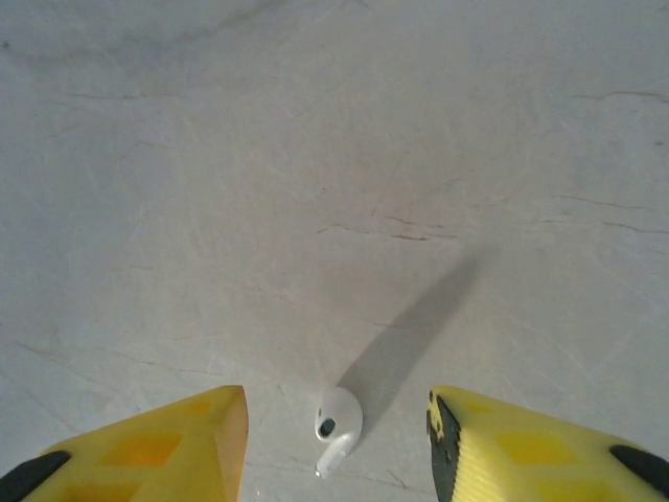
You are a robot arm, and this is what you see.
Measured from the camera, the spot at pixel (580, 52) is 0.10 meters away.
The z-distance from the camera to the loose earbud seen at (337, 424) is 0.13 meters.
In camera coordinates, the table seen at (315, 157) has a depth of 0.12 meters.
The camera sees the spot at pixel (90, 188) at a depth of 0.14 meters.
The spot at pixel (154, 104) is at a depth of 0.13 meters.
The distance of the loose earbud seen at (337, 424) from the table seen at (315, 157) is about 0.08 meters.
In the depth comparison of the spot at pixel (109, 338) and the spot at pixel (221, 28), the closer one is the spot at pixel (221, 28).
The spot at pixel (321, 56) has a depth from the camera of 0.12 meters.
